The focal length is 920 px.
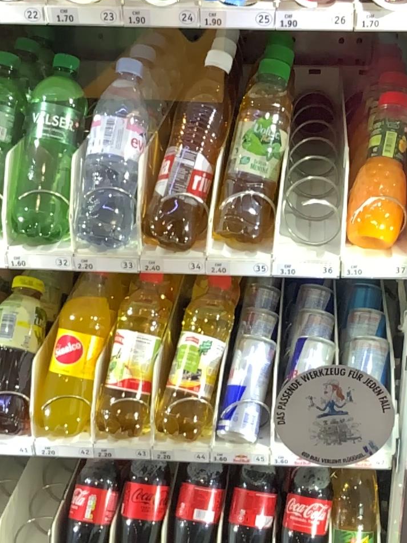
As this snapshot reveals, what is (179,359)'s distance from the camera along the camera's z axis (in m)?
1.19

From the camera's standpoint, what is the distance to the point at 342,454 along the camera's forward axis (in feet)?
3.24

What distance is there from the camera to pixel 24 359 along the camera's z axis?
1.26 meters

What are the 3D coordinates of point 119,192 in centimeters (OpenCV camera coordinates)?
(-10, -9, 110)

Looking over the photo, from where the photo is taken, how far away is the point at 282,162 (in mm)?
1102

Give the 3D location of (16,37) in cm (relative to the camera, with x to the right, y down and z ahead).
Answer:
(-26, -32, 133)

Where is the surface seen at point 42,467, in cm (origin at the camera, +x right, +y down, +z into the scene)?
(-25, 30, 140)

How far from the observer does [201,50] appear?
1129 millimetres

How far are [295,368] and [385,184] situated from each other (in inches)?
9.8

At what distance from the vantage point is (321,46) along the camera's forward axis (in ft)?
4.92

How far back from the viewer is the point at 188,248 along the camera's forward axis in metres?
1.08

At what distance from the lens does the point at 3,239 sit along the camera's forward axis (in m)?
1.11

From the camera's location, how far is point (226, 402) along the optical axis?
1.18 meters
